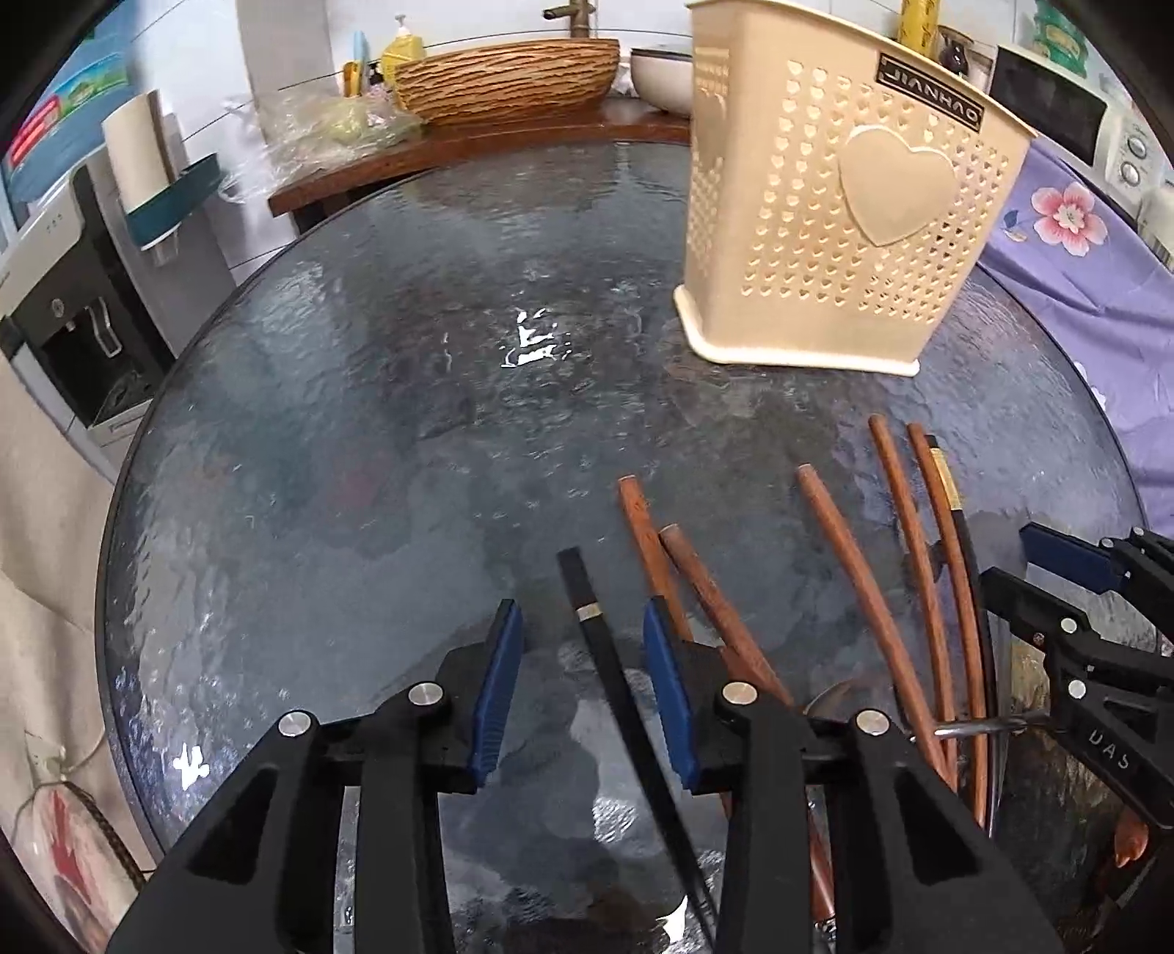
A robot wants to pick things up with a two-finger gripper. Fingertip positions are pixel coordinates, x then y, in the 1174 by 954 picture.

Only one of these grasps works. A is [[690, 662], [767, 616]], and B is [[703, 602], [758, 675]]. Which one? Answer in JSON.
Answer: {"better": "A", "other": "too_narrow"}

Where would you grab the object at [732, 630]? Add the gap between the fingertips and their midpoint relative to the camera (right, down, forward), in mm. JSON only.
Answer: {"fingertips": [[650, 658], [786, 589]], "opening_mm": 50, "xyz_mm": [41, 39, 128]}

